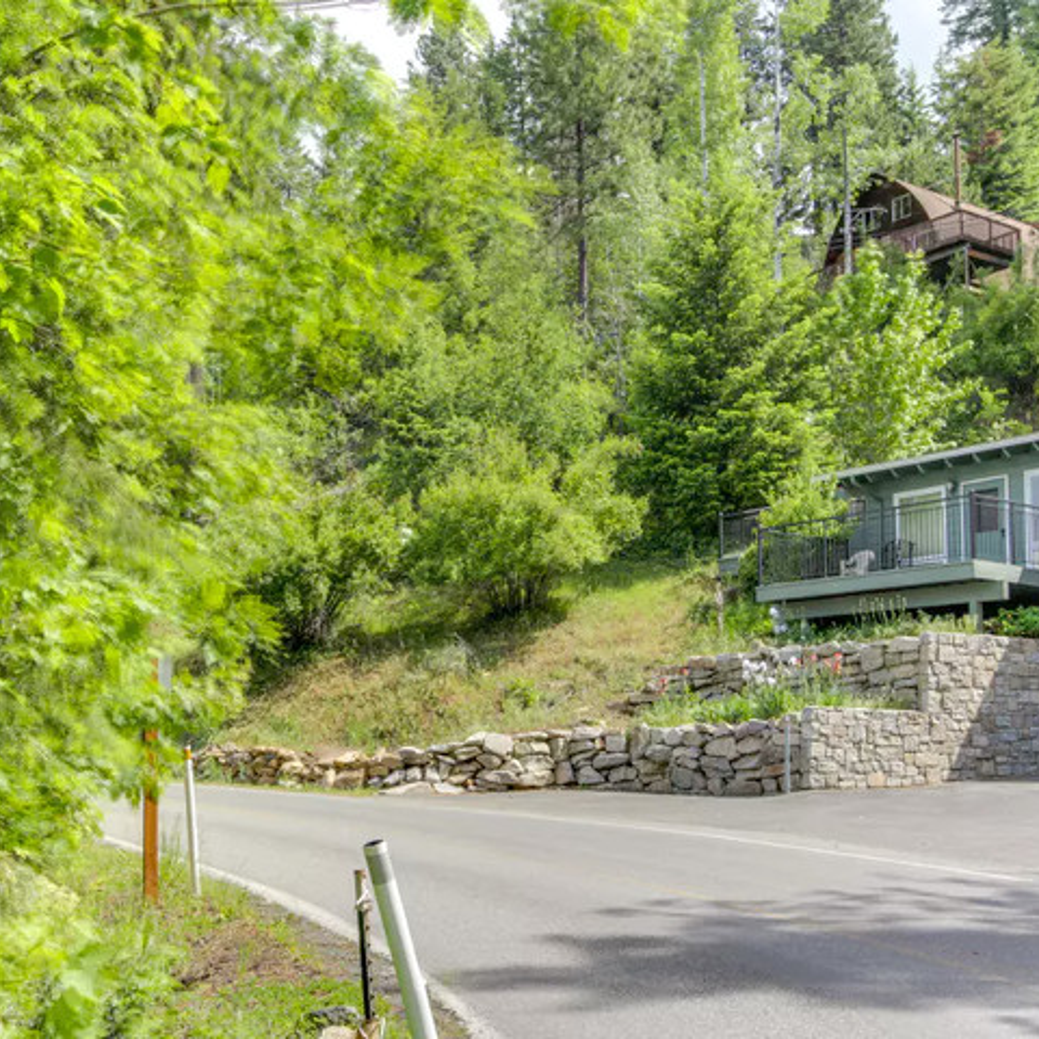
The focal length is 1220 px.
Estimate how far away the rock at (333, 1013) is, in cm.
590.8
